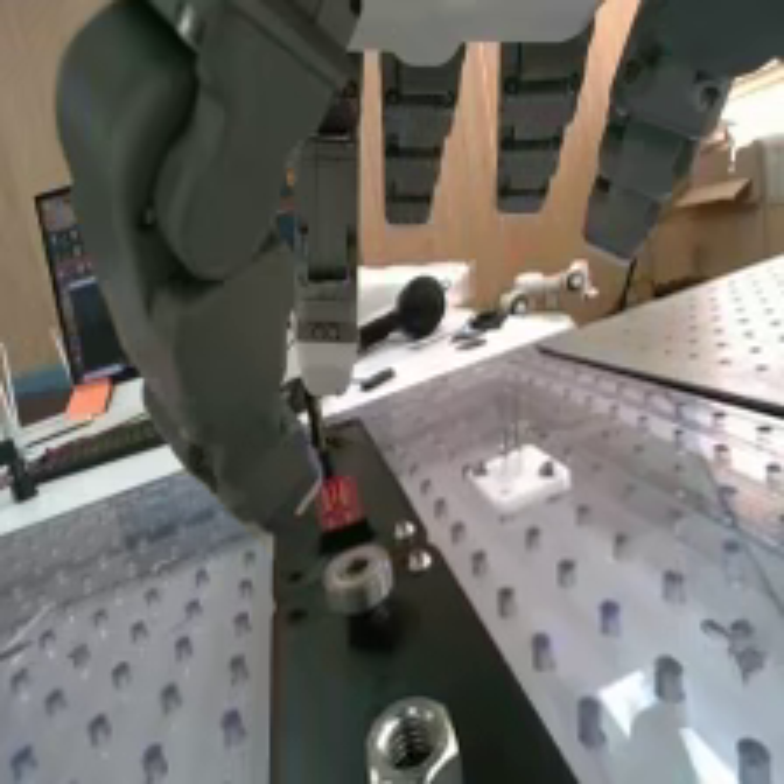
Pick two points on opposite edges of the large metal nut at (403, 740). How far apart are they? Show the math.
True size ≈ 1.9 cm
Opposite edges: (369, 740), (456, 740)
Size in the image = 456 - 369 = 87 px
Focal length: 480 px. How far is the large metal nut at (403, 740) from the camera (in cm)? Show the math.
Distance from the camera = focal length · true size / size in the image = 480 · 1.9 / 87 = 10.5 cm
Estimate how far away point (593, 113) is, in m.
2.778
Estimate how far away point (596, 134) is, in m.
2.801
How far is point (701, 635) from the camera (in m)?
0.137
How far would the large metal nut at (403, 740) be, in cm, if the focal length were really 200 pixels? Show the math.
Distance from the camera = focal length · true size / size in the image = 200 · 1.9 / 87 = 4.4 cm
